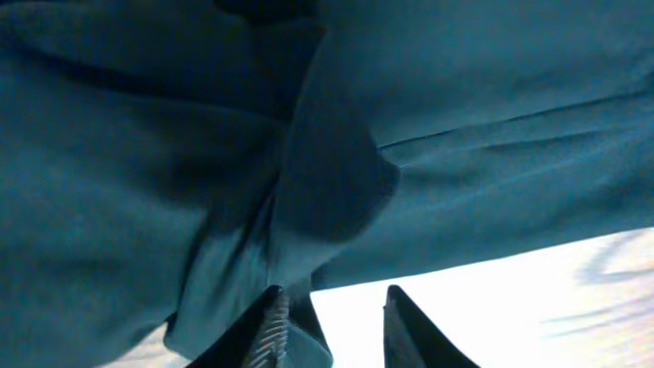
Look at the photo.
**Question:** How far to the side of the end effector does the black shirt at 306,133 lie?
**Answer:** To be in line with the black shirt at 306,133, the fingertips should slide 0.4 inches to the left.

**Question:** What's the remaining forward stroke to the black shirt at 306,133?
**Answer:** Looking down the gripper's axis, the fingertips are behind the black shirt at 306,133 by 3.3 inches.

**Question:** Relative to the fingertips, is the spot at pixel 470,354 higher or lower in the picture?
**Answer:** The spot at pixel 470,354 is lower in the picture.

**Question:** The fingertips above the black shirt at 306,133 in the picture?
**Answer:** No.

